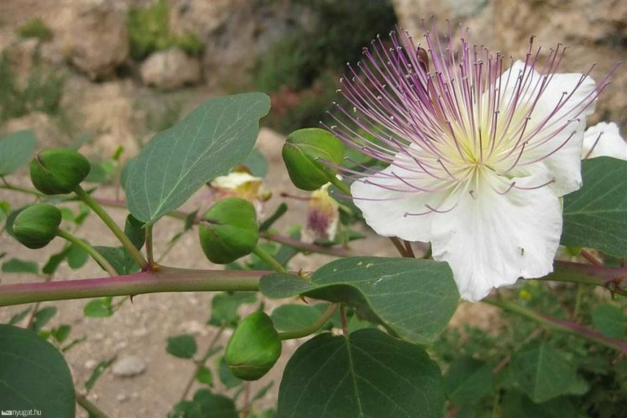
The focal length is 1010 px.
The round green bud @ column 253, row 347 — how wide is it in reality?
roughly 1.2 cm
